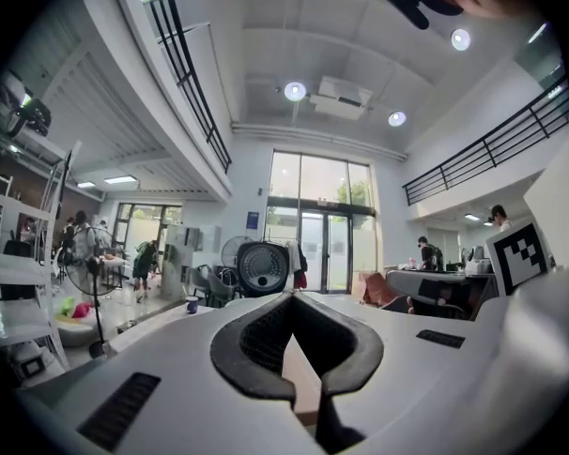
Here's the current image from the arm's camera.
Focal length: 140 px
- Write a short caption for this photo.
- Wide-angle view of a busy, high-ceilinged workspace
- What's the length of the vector from the point located at [264, 267] to the spot at [303, 96] in m?
- About 4.05 m
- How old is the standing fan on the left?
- Can't tell its age from the photo
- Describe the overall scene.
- A fisheye camera looks past black gripper fingers into a bright room with a high white ceiling and tall glass doors at the back. People are standing on both the left and right sides, among fans, chairs, tables and equipment. Black railings run along the upper level on both sides, and a black-and-white square marker is on the right.
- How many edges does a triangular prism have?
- Nine
